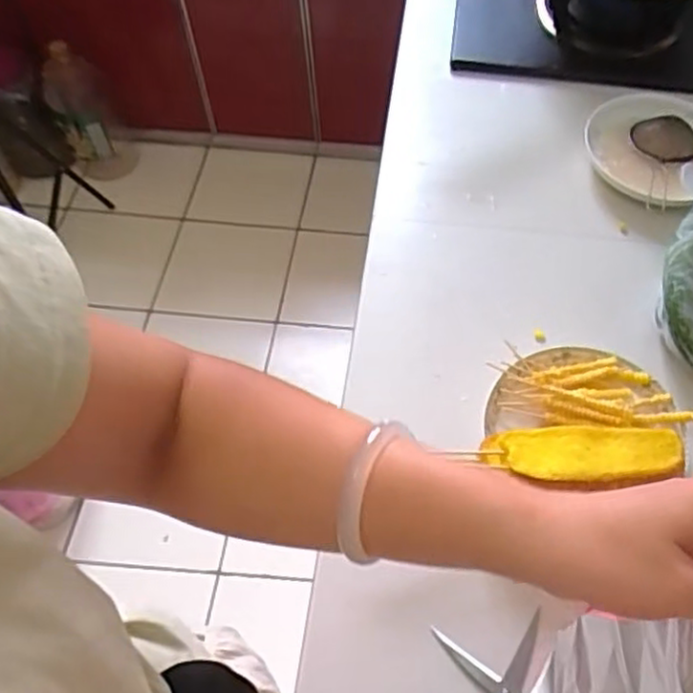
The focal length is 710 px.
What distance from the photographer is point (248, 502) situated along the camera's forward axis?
0.346 meters

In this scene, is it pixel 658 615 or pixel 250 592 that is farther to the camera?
pixel 250 592

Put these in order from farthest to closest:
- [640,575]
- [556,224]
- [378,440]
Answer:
[556,224] > [378,440] > [640,575]

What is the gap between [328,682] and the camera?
56.7 cm

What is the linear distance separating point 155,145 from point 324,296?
665mm

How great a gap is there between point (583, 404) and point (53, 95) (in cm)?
177.2

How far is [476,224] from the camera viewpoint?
87.6 cm

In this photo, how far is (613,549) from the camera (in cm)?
26.4

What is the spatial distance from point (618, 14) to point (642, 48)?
0.228ft

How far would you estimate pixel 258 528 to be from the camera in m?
0.355

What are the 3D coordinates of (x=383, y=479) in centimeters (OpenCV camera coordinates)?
(1.8, 6.1, 31.9)

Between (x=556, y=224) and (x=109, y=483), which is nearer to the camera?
(x=109, y=483)

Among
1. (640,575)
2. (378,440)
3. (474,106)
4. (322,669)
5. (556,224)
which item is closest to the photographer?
(640,575)

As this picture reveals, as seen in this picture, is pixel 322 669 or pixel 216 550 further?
pixel 216 550

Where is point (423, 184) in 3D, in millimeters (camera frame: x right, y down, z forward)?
(105, -211, 926)

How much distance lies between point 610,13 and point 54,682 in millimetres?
1101

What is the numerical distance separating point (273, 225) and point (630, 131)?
1162 mm

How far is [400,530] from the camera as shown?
32.0 cm

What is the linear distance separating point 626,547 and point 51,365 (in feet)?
0.751

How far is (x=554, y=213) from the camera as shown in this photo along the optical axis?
872mm

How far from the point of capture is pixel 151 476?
1.160ft

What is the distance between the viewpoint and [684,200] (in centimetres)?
81.1

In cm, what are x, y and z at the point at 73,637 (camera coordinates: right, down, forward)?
(-9.7, 10.6, 26.6)
